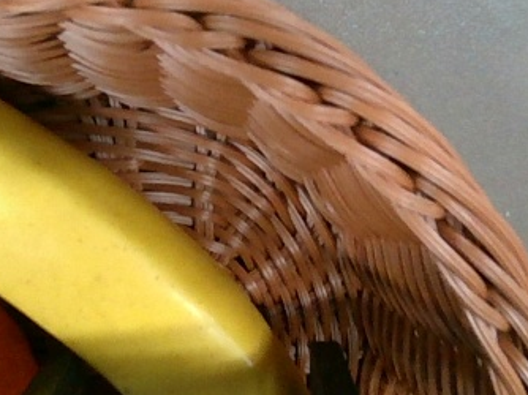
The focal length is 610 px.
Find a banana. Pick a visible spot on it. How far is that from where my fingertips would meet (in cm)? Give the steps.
Where the fingertips would meet: pixel (197, 370), depth ≈ 16.4 cm
Banana: pixel (18, 207), depth ≈ 12.8 cm
Forward = object depth - fingertip depth = 12.8 - 16.4 = -3.6 cm
Right of the fingertips ≈ -3.5 cm
Down from the fingertips ≈ -4.7 cm
Total distance = sqrt(forward^2 + right^2 + down^2) = sqrt((-3.6)^2 + (-3.5)^2 + (-4.7)^2) = 6.9 cm
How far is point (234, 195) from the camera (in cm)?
17.1
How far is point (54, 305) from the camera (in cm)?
13.4
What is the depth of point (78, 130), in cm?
16.7
